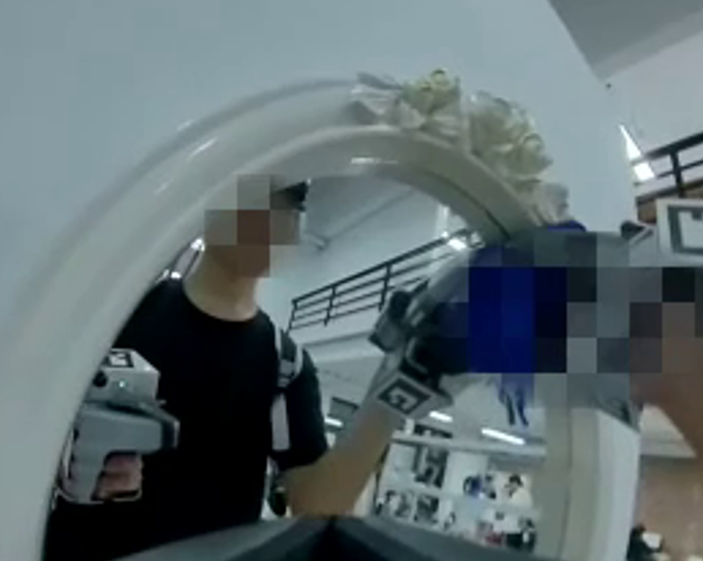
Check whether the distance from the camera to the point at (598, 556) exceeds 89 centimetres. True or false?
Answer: false
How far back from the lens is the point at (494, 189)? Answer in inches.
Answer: 14.1 inches or so.
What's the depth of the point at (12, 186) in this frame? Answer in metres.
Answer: Estimated at 0.154 metres.
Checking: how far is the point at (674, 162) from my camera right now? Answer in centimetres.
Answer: Maybe 246.2 centimetres.
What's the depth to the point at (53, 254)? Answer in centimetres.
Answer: That's 15.1 centimetres.
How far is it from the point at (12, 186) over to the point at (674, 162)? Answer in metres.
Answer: The distance is about 3.423 metres.
